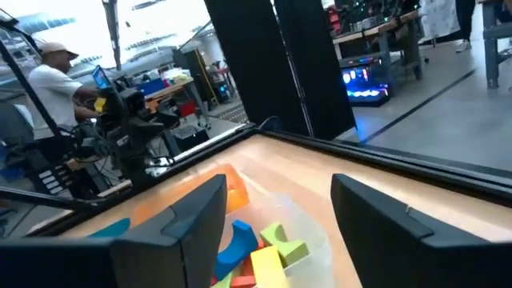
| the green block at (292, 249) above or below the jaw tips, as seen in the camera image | below |
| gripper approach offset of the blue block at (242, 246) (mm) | 150 |
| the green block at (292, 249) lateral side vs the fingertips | right |
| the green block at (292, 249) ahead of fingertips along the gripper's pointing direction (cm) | 13 |
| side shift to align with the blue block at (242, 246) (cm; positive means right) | -3 |
